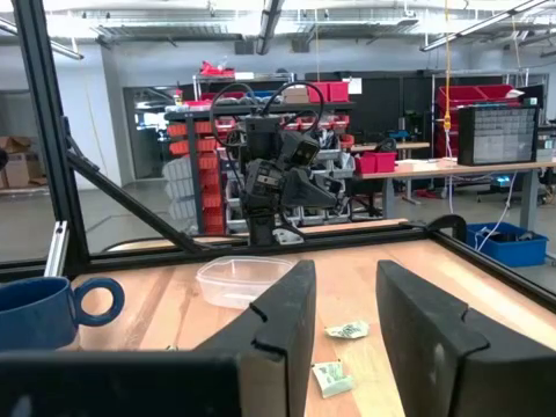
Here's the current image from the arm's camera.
Input: For alignment with the cup at 26,314, would you move the gripper left or right? Tell me briefly.
Output: The side of the gripper that the cup at 26,314 is on is the left.
Input: After going 10cm forward, am I still short of the cup at 26,314?
Output: yes
